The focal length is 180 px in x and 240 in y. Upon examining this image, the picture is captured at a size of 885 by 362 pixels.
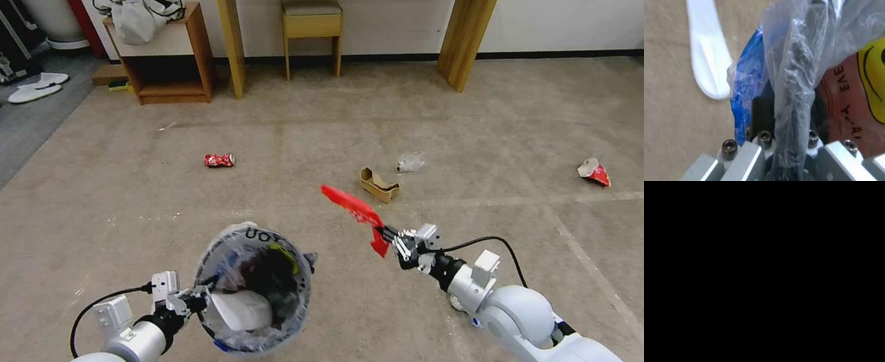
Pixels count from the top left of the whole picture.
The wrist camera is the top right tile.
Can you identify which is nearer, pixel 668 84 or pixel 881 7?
pixel 881 7

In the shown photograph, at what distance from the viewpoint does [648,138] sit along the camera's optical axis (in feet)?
1.169

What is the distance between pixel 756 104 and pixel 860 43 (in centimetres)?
8.2

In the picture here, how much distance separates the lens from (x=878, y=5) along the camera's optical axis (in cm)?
12.8

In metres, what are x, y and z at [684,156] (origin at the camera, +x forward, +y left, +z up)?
(0.378, 0.174, -0.107)

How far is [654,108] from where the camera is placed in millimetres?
379

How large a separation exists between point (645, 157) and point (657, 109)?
78 mm

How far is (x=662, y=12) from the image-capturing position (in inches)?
18.20

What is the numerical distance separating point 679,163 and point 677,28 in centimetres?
26.5

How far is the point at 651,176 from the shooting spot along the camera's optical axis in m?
0.339

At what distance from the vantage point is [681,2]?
50.0cm

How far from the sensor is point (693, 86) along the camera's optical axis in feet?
1.436

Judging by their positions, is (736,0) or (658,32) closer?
(658,32)

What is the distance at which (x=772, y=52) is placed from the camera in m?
0.123

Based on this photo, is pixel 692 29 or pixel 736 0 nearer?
pixel 692 29

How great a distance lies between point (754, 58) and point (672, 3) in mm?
433

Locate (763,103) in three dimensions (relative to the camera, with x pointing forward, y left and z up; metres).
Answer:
(0.127, 0.001, -0.007)
